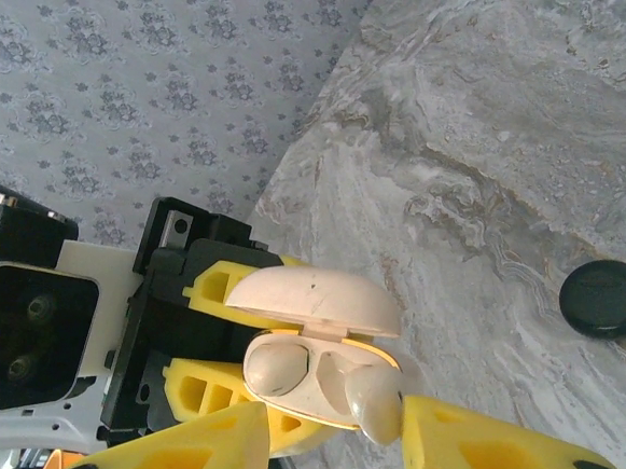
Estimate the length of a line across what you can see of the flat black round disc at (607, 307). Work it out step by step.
Real size ≈ 4.7 cm
Opposite edges: (607, 260), (607, 339)
Apparent size = 339 − 260 = 79 px
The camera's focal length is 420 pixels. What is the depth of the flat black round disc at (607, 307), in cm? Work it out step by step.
Depth = focal length × real size / apparent size = 420 × 4.7 / 79 = 25.0 cm
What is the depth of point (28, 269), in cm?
13.4
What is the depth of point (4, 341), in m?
0.126
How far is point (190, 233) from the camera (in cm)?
18.1
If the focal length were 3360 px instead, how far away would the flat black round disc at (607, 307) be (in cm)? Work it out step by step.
Depth = focal length × real size / apparent size = 3360 × 4.7 / 79 = 199.9 cm
